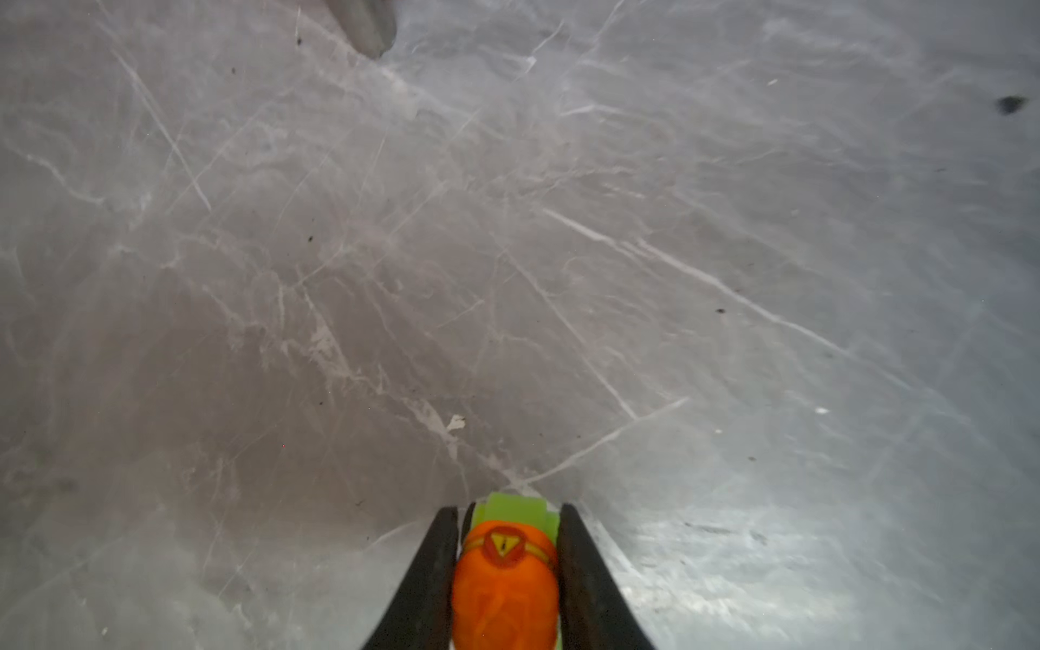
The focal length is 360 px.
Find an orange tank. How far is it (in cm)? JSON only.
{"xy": [504, 587], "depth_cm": 7.3}
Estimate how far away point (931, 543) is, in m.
0.12
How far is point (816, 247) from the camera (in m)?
0.14
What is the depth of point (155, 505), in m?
0.17
